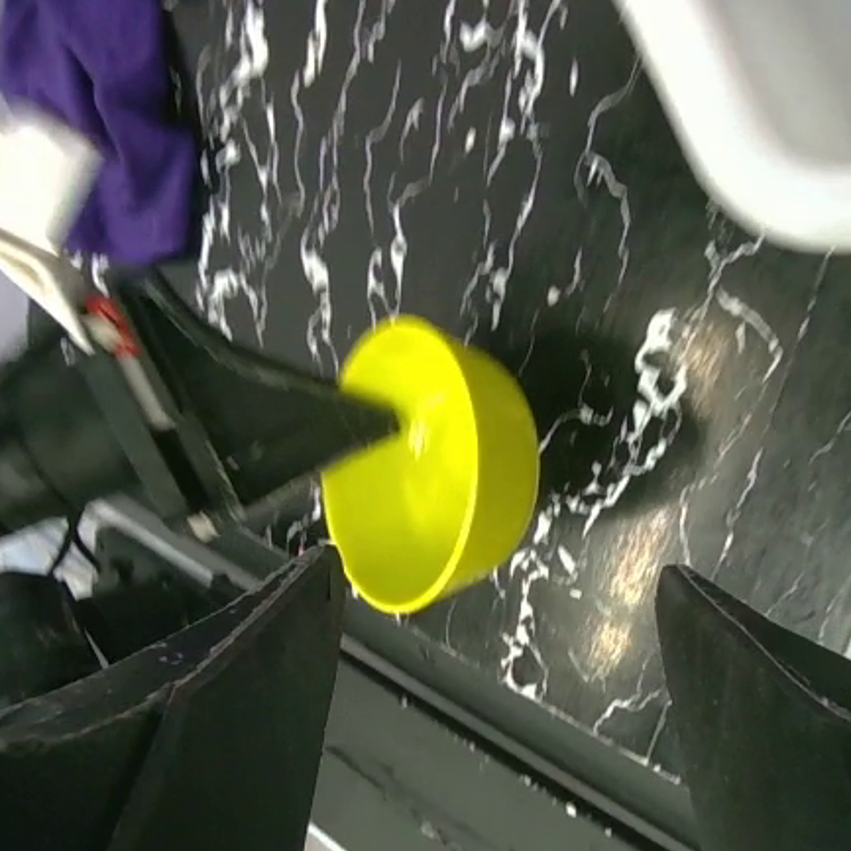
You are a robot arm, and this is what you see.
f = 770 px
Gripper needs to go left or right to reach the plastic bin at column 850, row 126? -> right
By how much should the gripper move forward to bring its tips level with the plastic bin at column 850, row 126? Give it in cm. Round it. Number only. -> 19
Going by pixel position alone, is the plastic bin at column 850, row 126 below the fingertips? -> no
